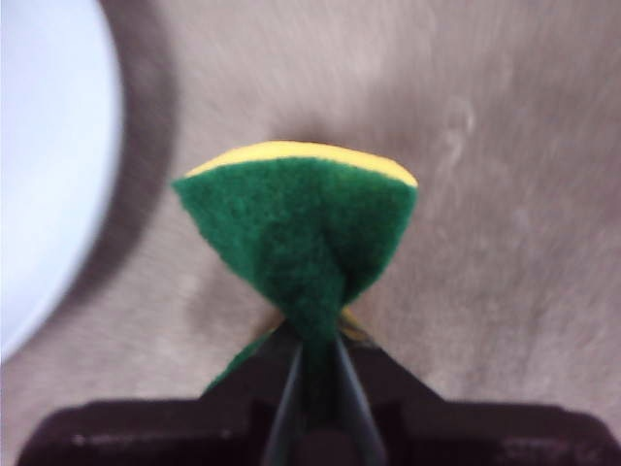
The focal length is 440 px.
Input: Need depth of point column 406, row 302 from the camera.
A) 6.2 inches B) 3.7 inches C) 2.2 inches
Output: A) 6.2 inches
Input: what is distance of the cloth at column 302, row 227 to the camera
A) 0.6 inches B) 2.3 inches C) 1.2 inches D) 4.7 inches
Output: D) 4.7 inches
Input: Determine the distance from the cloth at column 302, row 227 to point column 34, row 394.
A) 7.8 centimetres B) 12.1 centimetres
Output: B) 12.1 centimetres
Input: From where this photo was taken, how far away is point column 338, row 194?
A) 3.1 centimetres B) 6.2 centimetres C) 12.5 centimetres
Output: C) 12.5 centimetres
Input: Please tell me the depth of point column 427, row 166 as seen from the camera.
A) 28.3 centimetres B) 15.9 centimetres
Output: B) 15.9 centimetres
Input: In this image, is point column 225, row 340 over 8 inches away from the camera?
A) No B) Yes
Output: A) No
